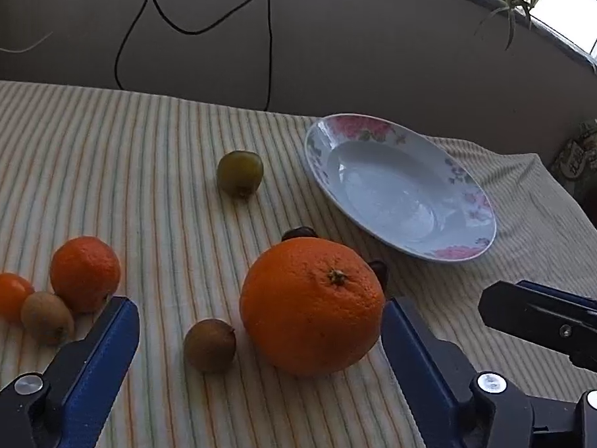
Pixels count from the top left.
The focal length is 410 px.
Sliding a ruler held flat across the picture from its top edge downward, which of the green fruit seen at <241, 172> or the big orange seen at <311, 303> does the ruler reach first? the green fruit
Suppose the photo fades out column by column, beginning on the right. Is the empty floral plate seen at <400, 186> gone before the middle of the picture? yes
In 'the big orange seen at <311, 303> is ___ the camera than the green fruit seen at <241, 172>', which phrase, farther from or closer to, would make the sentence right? closer to
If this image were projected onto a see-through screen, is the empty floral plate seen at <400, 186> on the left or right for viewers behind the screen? left
